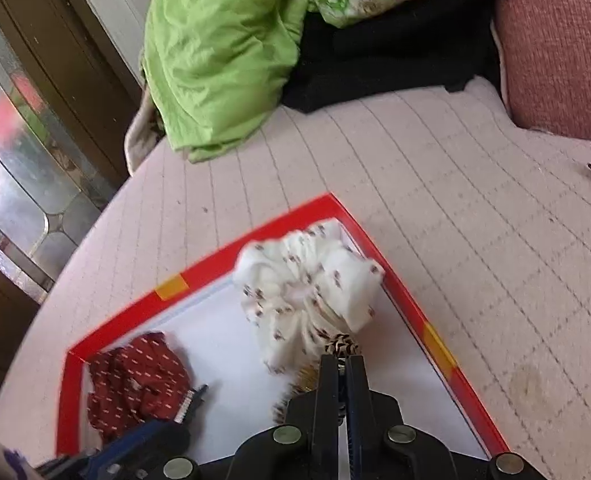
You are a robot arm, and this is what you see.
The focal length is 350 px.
Work out whether the surface at <418, 152> or the surface at <533, 260> is the more distant one. Answer in a sentence.

In terms of distance to the camera, between the surface at <418, 152> and the surface at <533, 260> the larger belongs to the surface at <418, 152>.

The surface at <149, 282> or the surface at <88, 152>: which one is nearer the camera? Answer in a sentence.

Between the surface at <149, 282> and the surface at <88, 152>, the one closer to the camera is the surface at <149, 282>.

What's the length of the vector from the surface at <88, 169> to the surface at <533, 260> (millimeters)? A rough figure will do. Answer in a sentence.

The distance from the surface at <88, 169> to the surface at <533, 260> is 923 mm.

Which of the surface at <381, 325> and the surface at <88, 169> is at the greater distance from the camera? Answer in a sentence.

For the surface at <381, 325> versus the surface at <88, 169>, the deeper object is the surface at <88, 169>.

how far away is the surface at <353, 74> from the camera in this shot
Report lengths in millimeters. A rough figure will do. Answer in a sentence.

The distance from the camera to the surface at <353, 74> is 350 mm.

The surface at <381, 325> is how far from the surface at <149, 282> (millimeters)? A rough figure will do. Answer in a sentence.

The distance of the surface at <149, 282> from the surface at <381, 325> is about 228 mm.

How far do you reckon the surface at <88, 152> is from the surface at <418, 152> (millimeters)? A rough figure will do. Answer in a sentence.

The distance separating the surface at <88, 152> and the surface at <418, 152> is roughly 818 mm.

